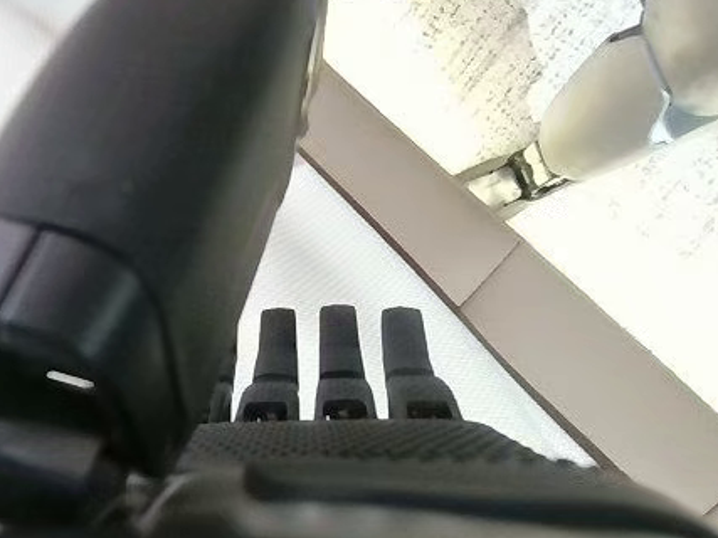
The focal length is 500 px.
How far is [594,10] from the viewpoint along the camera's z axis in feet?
1.932

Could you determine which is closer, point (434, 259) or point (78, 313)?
point (78, 313)

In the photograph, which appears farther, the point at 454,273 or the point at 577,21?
the point at 577,21

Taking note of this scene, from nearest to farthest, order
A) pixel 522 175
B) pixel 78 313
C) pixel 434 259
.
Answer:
pixel 78 313, pixel 434 259, pixel 522 175

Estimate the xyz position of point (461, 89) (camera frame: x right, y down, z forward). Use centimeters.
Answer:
(10.7, -19.5, 60.1)

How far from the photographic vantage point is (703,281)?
0.614 metres

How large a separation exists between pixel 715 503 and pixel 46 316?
24.10 inches

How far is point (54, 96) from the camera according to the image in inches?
2.20

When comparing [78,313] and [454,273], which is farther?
[454,273]

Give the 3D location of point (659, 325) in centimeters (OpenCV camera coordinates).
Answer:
(31.6, 6.2, 62.0)

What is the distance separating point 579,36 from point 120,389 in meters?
0.645

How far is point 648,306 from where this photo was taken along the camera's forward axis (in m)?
0.619

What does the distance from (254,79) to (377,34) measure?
1.896ft

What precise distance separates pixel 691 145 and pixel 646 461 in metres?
0.322

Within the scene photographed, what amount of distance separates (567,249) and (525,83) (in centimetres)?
18.4

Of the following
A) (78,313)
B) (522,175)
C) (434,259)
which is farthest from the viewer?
(522,175)

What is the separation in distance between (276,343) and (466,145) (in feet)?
1.687

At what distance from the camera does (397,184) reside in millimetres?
414

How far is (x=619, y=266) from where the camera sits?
615mm

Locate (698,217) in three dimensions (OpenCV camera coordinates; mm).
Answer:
(341, -51, 606)

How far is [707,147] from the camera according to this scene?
59.9 centimetres

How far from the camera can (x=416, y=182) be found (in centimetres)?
41.5

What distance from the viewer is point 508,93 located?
0.601 meters
